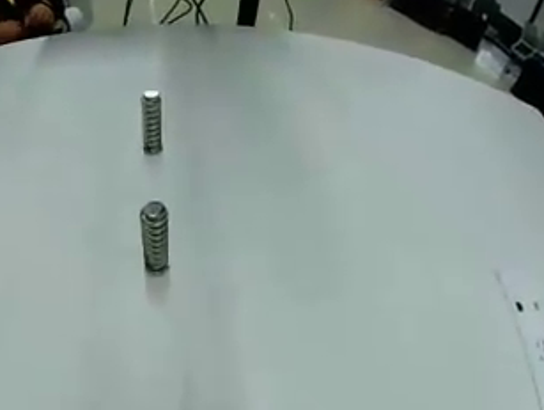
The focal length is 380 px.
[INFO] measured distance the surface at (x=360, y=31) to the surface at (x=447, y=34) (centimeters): 184.0
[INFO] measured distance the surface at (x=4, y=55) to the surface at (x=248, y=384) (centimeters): 52.7
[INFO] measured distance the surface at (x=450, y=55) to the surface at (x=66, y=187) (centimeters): 433.5
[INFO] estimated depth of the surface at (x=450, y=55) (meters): 3.603
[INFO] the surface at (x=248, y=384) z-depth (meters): 0.200
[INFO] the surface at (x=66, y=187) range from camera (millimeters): 265
